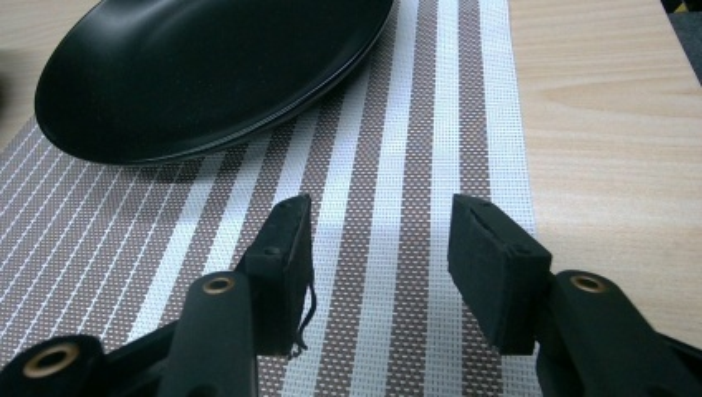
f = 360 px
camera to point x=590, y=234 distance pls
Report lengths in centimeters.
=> 12.3 cm
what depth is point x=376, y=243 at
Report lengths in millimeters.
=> 138 mm
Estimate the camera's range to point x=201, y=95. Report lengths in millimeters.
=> 205 mm
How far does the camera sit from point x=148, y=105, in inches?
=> 8.2 in
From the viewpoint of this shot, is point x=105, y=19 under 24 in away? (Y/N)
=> Y
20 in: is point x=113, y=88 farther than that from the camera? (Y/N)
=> N
